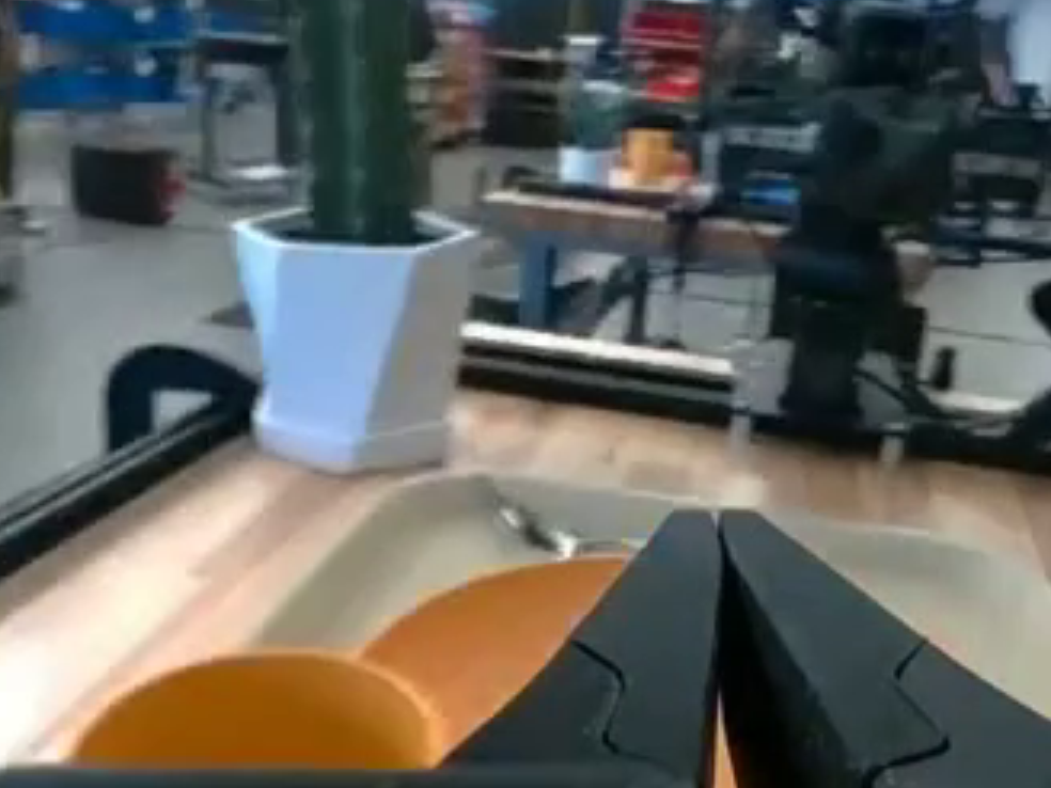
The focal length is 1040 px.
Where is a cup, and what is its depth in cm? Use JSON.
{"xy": [289, 706], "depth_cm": 25.7}
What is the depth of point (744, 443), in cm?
75.0
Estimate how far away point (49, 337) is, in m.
3.534
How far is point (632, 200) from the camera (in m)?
1.917
